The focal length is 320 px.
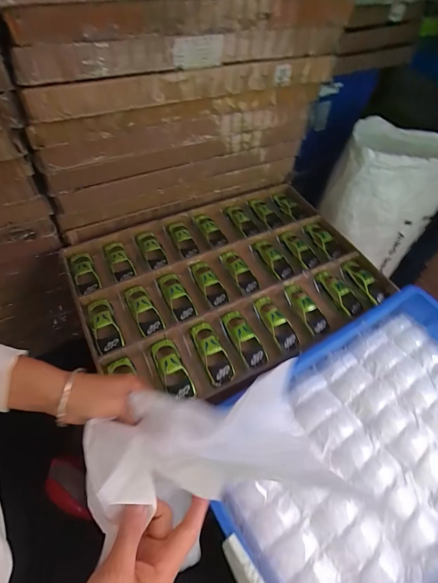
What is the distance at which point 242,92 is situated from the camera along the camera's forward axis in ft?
2.11

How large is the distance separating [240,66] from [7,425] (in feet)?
2.80

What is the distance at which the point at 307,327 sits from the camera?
659 millimetres

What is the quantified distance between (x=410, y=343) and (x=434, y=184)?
20.18 inches

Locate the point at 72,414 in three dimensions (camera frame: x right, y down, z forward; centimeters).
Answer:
(-16.1, 13.6, 34.7)

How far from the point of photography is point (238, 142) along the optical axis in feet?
2.51

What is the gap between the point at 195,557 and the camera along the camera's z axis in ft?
1.25

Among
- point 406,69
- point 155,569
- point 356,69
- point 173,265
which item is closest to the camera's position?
point 155,569

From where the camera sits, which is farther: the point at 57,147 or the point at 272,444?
the point at 57,147

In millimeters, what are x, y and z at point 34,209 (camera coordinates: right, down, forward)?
(-379, -169, 648)

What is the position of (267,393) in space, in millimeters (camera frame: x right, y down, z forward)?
(65, 137, 423)

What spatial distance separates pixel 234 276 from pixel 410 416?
42.3 cm

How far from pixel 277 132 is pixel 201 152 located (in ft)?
0.68

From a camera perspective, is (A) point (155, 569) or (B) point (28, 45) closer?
(A) point (155, 569)

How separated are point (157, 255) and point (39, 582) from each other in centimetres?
58.2

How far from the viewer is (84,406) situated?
34.7cm

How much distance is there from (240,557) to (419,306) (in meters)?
0.53

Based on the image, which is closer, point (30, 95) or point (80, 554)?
point (80, 554)

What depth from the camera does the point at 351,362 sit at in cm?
58.9

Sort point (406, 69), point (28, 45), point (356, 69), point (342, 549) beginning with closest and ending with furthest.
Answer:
1. point (342, 549)
2. point (28, 45)
3. point (356, 69)
4. point (406, 69)

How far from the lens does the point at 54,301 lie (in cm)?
86.8

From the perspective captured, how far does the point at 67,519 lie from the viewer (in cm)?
47.3

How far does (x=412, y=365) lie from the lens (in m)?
0.59
